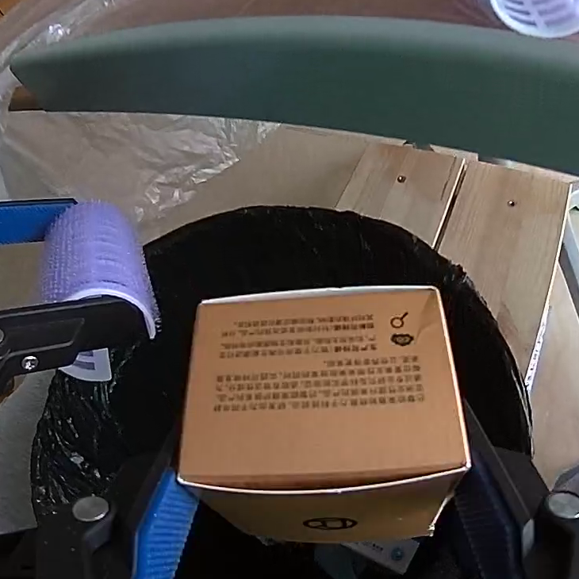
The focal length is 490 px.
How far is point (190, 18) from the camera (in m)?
0.178
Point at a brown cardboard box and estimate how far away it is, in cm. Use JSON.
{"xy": [324, 389], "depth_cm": 9.5}
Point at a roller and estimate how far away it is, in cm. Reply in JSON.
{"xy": [96, 254], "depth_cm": 15.1}
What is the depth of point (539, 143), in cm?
11.6
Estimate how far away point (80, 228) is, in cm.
16.2
